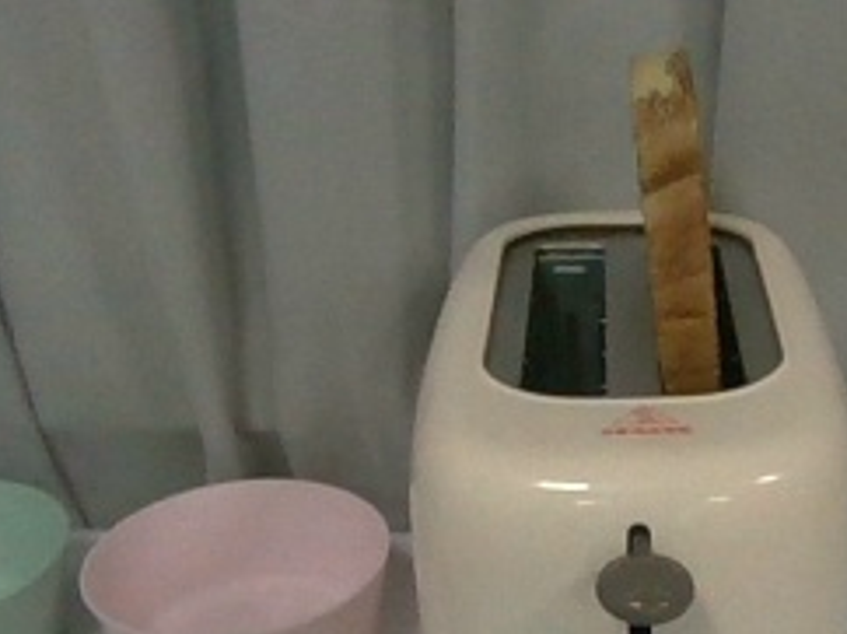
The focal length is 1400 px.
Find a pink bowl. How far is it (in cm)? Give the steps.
Location: (232, 597)
Edges: (85, 598), (379, 598)
Size in pixels = 379 − 85 = 294 px
Physical size ≈ 11.3 cm
Distance from the camera = focal length × physical size / size in pixels = 1400 × 11.3 / 294 = 53.8 cm
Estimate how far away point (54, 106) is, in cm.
52.3
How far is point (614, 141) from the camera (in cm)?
51.9
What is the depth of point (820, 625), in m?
0.386
